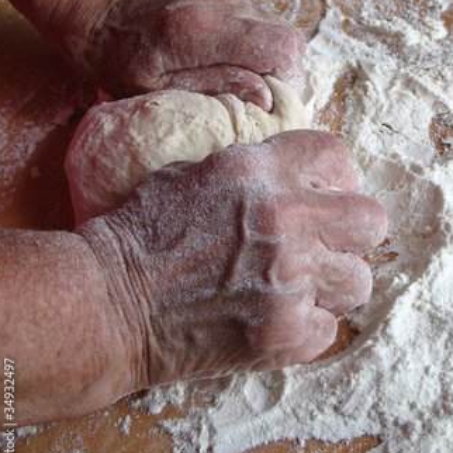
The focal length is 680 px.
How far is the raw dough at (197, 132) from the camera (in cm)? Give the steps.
Edge pixels: (69, 189), (295, 92)
True size: about 10.8 cm
Size in the image = sqrt((295 - 69)^2 + (189 - 92)^2) = 246 px
Distance = focal length * true size / size in the image = 680 * 10.8 / 246 = 29.9 cm
